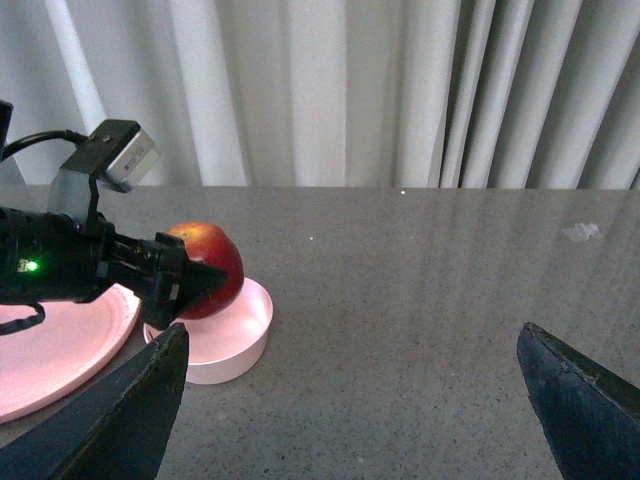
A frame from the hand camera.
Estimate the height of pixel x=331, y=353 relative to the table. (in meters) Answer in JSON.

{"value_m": 0.000}

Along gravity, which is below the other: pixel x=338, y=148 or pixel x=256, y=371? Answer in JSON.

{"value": "pixel x=256, y=371"}

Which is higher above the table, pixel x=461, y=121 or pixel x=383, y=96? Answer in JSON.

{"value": "pixel x=383, y=96"}

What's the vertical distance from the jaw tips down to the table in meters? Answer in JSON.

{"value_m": 0.230}

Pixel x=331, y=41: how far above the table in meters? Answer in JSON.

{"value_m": 0.246}

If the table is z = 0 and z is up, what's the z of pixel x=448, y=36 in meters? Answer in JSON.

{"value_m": 0.254}

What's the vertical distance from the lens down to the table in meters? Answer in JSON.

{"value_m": 0.302}

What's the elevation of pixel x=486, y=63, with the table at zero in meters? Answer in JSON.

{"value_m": 0.217}

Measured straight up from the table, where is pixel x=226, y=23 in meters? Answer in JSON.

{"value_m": 0.267}

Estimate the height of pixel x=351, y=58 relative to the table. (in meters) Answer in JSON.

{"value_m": 0.222}

